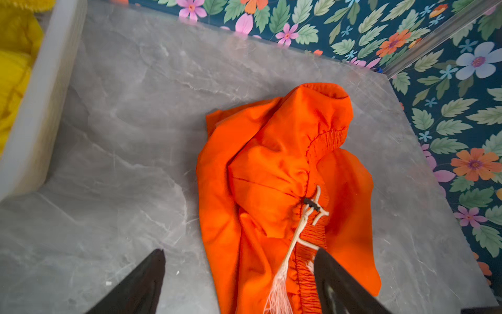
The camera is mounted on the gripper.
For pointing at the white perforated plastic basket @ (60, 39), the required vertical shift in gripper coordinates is up.
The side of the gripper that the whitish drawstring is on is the right.
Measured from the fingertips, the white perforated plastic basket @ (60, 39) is 22.0 cm away.
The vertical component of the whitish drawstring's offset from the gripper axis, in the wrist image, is 14.1 cm down.
